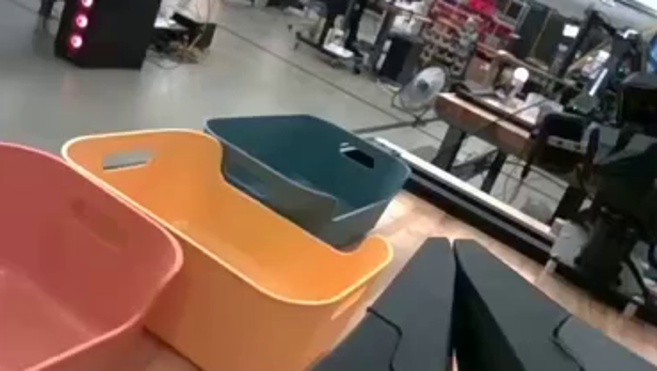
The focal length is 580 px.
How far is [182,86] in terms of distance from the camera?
3.760 m

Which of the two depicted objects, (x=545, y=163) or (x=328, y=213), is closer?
(x=328, y=213)

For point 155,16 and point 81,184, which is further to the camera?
point 155,16

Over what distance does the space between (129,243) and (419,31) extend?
4.711 metres

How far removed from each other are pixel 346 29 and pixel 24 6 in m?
2.356

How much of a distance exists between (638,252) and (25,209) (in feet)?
2.200

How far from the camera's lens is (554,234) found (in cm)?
79.2

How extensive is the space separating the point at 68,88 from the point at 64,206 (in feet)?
9.940

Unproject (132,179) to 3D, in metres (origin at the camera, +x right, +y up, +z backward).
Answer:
(-0.141, 0.005, -0.446)

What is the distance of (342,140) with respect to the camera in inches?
26.01

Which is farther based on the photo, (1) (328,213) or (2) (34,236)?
(1) (328,213)

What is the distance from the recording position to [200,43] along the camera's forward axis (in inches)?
174.67

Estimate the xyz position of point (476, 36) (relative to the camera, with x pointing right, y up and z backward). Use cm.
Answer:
(120.2, 120.7, -454.0)

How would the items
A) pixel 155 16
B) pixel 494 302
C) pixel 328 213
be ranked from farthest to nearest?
pixel 155 16 → pixel 328 213 → pixel 494 302

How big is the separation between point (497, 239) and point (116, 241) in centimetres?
54.2

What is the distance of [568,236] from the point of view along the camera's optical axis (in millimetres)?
764

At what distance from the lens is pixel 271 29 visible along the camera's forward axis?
5401mm

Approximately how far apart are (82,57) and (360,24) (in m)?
2.355

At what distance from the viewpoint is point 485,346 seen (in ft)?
0.252

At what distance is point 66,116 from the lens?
278.6 cm

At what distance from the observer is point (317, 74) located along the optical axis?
5.179 metres

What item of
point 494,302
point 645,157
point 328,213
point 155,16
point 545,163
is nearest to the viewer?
point 494,302

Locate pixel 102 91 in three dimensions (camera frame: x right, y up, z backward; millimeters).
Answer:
(-1177, 497, -3212)
